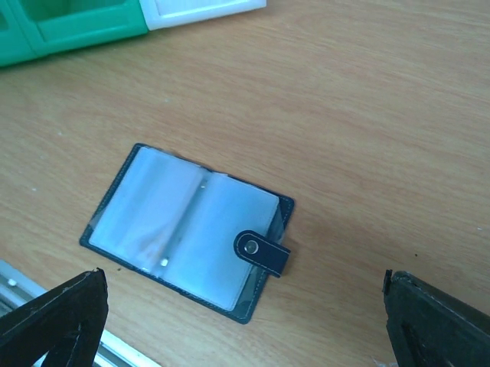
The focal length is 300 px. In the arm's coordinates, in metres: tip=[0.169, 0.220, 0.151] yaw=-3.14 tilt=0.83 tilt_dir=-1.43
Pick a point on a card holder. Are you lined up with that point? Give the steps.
Card holder: pixel (186, 225)
Where the gripper would land if it went straight down: (272, 292)
Error right in the picture: about -0.067 m
Error up in the picture: about 0.051 m
Picture right, in the arm's axes = (cos(yaw), sin(yaw)) = (cos(-3.14), sin(-3.14)) = (-1.000, -0.002)
Picture up, in the arm's axes = (-sin(yaw), cos(yaw)) = (0.002, -1.000)
Move = error right * picture right + error up * picture up = -0.067 * (-1.000, -0.002) + 0.051 * (0.002, -1.000) = (0.067, -0.051) m
New position = tip + move = (0.169, 0.220) + (0.067, -0.051) = (0.236, 0.169) m
Distance to move = sqrt(0.067^2 + (-0.051)^2) = 0.084 m
Lined up (within 0.02 m)? 0.084 >= 0.02, so no
